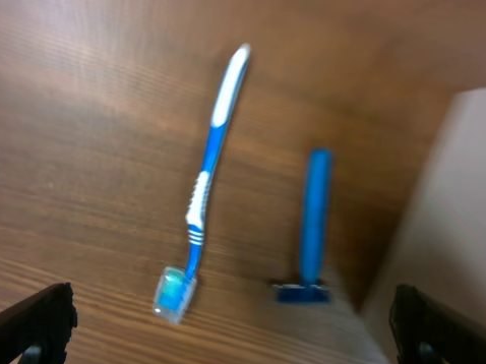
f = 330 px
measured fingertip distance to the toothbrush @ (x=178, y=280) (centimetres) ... 14
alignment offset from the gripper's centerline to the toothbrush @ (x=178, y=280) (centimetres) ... 4 left, then 9 down
